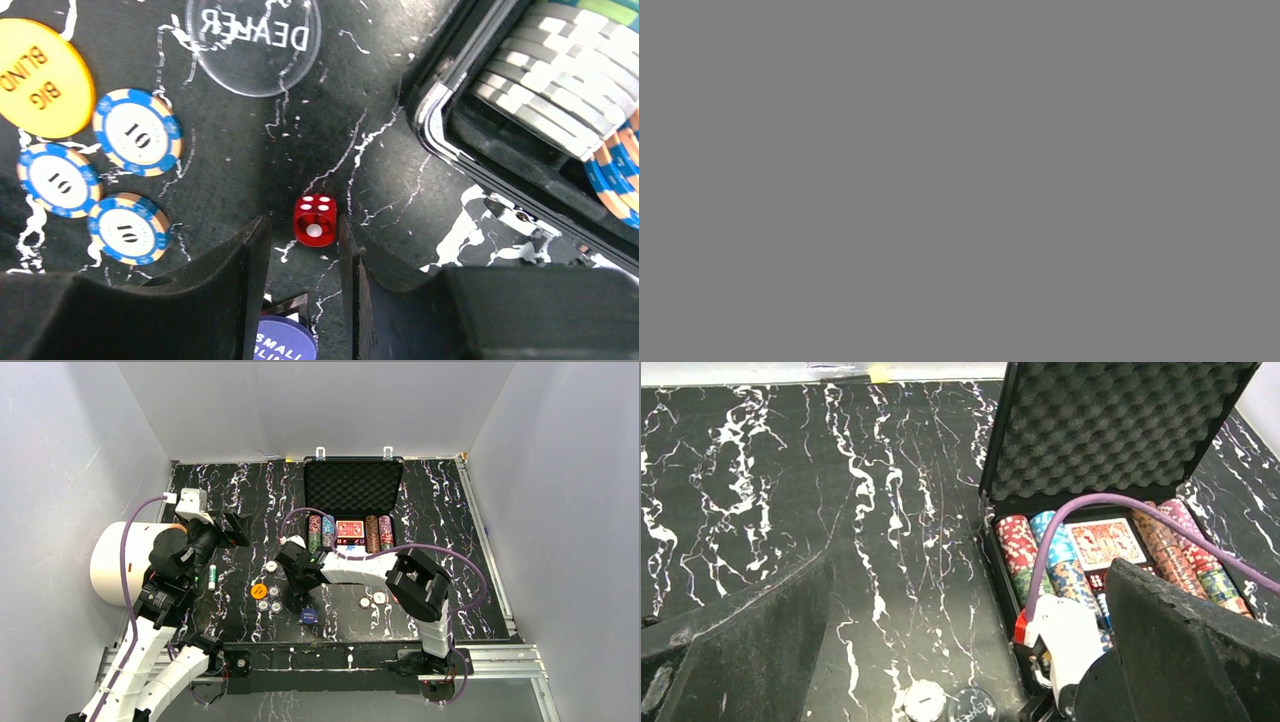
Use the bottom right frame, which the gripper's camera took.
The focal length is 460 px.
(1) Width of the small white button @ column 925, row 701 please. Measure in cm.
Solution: 3.9 centimetres
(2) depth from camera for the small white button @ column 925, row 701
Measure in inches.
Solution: 17.0 inches
